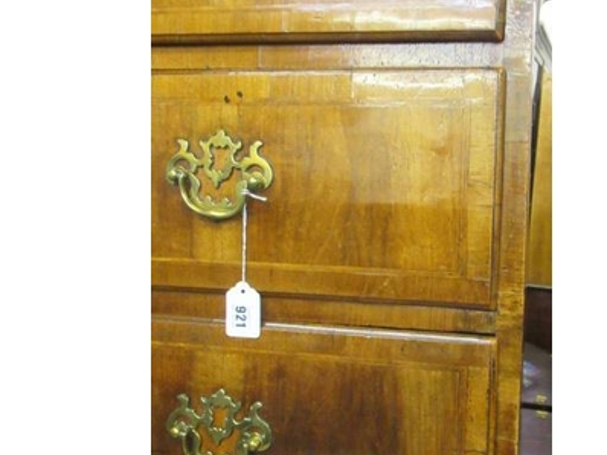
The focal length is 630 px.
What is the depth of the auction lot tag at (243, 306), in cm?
54.3
